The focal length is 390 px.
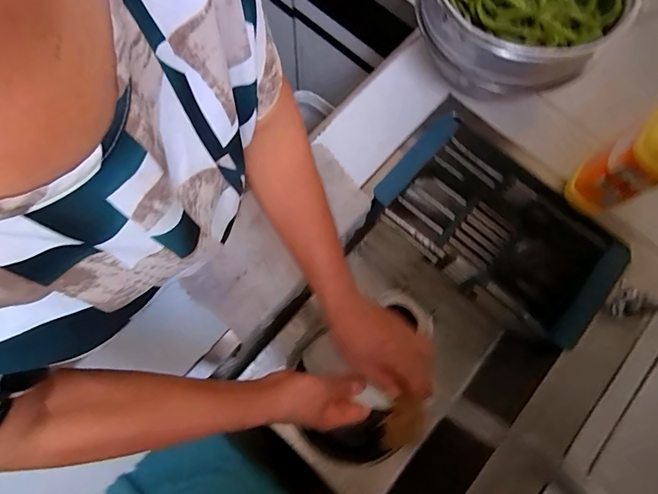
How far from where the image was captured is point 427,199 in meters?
0.706

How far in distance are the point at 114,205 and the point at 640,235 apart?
0.717m

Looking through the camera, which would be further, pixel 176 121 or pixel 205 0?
pixel 176 121

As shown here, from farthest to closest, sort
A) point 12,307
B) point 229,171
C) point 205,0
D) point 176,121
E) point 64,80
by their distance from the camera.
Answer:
1. point 229,171
2. point 176,121
3. point 205,0
4. point 12,307
5. point 64,80

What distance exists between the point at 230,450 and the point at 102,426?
22.8cm

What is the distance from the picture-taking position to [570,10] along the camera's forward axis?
53.0cm

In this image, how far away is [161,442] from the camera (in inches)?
14.01

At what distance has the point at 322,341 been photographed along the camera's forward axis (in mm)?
507

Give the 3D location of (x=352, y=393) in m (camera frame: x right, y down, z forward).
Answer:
(0.026, 0.162, 0.432)

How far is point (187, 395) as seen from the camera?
376mm

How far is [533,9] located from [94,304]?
1.928ft

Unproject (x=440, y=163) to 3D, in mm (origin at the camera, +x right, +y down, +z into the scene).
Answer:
(202, -151, 711)

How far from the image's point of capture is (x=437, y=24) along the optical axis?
549mm

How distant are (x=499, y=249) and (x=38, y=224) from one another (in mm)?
666

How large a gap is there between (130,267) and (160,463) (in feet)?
1.223

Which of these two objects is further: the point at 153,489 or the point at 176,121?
the point at 153,489

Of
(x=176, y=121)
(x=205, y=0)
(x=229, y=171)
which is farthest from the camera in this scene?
(x=229, y=171)

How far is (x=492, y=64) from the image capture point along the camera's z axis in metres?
0.512

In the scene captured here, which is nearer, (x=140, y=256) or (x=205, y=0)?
(x=205, y=0)

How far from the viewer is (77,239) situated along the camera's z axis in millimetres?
188

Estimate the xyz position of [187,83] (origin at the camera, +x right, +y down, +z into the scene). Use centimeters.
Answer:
(-8.4, -9.7, 23.0)

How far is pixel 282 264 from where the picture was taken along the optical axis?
0.540 metres
